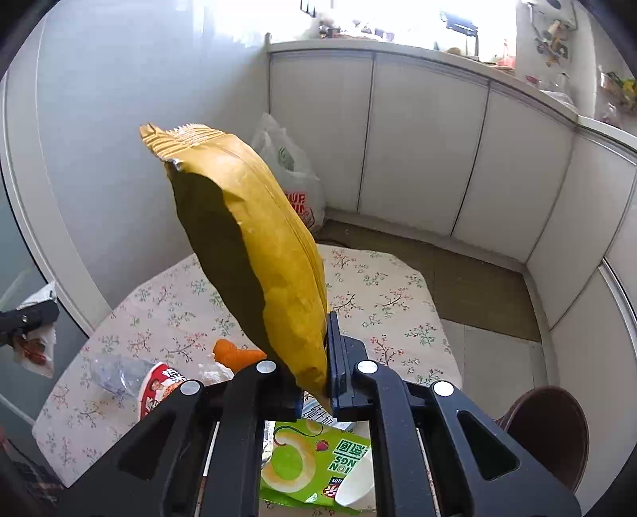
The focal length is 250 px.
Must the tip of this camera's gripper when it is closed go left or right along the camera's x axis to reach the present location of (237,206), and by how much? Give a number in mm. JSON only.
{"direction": "left", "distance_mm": 18}

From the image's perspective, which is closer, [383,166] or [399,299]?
[399,299]

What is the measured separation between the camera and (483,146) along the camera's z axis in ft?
2.130

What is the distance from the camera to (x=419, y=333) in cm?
36.8

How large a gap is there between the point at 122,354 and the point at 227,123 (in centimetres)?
72.6

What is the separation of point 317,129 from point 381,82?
31.0 centimetres

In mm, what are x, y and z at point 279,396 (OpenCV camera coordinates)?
(-13, 45, 71)

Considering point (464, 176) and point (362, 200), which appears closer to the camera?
point (464, 176)

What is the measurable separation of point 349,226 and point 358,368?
103.9 cm

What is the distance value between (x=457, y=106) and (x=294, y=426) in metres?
0.933

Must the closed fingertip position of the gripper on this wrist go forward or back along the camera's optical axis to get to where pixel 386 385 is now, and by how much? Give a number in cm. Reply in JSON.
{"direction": "back", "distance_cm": 6.1}

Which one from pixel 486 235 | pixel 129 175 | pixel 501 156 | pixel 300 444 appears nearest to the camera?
pixel 300 444

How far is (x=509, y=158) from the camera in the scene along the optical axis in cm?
62.4

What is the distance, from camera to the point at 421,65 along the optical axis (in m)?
0.568

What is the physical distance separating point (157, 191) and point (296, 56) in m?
0.692

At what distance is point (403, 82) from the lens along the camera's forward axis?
0.632 m

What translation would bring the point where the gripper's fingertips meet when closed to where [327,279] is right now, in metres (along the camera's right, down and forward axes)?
(0.015, 0.001, 0.330)

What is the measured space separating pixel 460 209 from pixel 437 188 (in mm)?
130

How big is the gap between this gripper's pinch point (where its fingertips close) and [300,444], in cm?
16.6

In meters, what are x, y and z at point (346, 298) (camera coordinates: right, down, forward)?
(0.049, 0.068, 0.427)

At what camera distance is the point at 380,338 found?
364 mm

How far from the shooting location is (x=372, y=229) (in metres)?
1.067

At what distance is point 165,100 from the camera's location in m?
0.436

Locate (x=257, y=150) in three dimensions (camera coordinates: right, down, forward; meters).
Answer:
(-0.211, -0.376, 0.775)

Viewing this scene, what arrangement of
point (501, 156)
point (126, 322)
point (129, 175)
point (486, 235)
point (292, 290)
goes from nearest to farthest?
point (292, 290), point (126, 322), point (129, 175), point (501, 156), point (486, 235)

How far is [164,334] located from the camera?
1.114 ft
